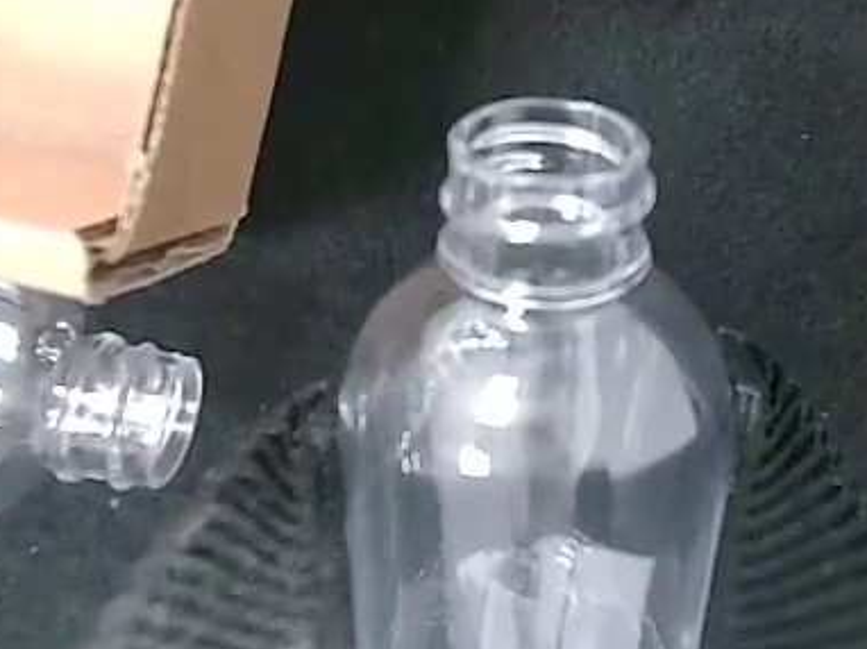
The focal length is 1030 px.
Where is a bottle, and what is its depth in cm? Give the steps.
Position in the image: (539, 398)
Endpoints: (343, 456), (734, 456)
Size in the image = 734 - 343 = 391 px
True size ≈ 4.4 cm
Depth = focal length * true size / size in the image = 1030 * 4.4 / 391 = 11.6 cm
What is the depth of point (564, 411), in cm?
11.0
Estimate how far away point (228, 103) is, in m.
0.133
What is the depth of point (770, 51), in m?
0.161
